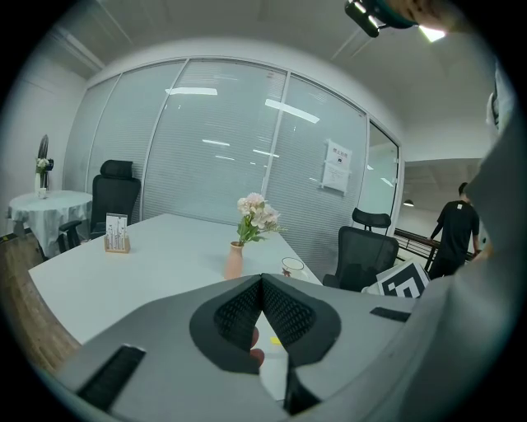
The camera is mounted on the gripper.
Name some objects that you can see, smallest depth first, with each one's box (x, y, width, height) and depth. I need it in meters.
white flower bouquet: [236, 193, 48, 53], 0.353 m
pink vase: [224, 241, 19, 39], 0.386 m
black office chair: [323, 208, 76, 84], 0.784 m
white paper notice: [322, 140, 30, 53], 1.155 m

